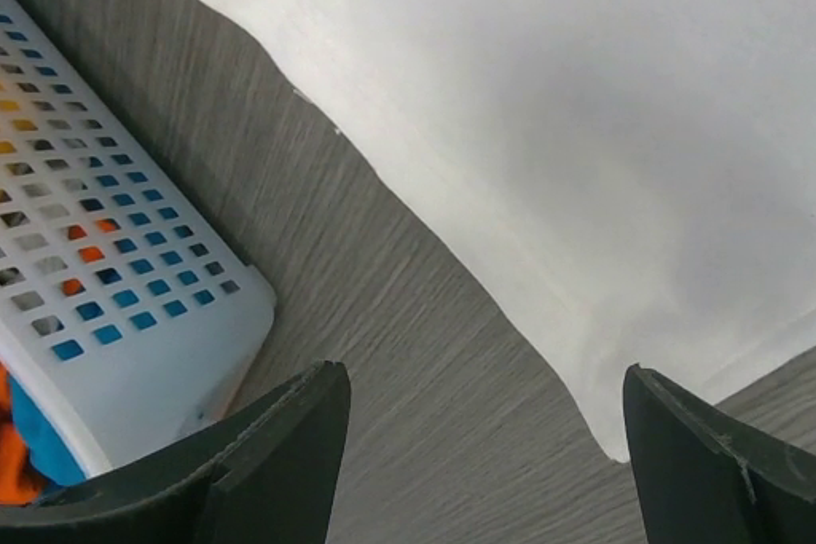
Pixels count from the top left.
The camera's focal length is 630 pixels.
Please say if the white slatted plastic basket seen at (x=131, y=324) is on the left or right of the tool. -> Left
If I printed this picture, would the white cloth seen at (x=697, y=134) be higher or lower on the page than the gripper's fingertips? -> Higher
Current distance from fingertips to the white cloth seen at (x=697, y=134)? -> 0.078 m
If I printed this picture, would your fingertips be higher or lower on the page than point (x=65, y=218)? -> Lower
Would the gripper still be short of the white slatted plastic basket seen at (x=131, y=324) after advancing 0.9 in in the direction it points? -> Yes
